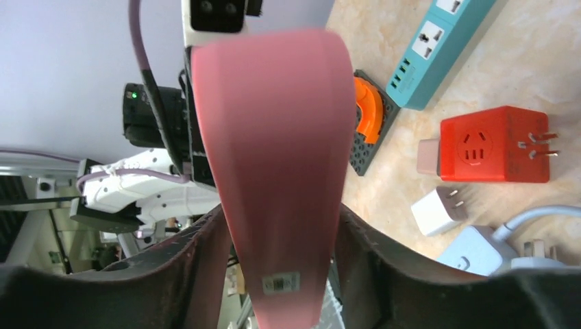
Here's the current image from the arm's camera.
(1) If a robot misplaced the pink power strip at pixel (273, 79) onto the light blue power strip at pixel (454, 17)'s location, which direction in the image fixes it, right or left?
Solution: Left
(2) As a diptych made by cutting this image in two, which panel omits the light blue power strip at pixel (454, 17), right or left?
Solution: Left
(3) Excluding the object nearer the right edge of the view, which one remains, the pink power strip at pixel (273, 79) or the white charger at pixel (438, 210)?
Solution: The pink power strip
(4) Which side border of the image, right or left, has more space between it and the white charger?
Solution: Left
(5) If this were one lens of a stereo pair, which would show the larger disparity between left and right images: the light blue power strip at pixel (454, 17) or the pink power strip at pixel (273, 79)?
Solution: The pink power strip
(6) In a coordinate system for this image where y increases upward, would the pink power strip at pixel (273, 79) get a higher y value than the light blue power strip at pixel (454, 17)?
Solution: No
